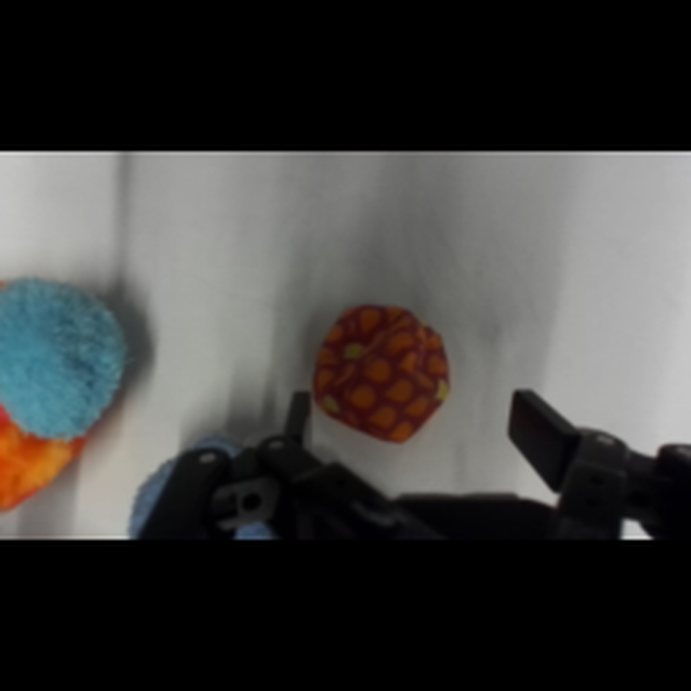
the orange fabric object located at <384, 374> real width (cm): 6.4
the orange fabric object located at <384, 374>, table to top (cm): 5.7
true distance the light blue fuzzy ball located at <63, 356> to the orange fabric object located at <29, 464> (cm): 4.8
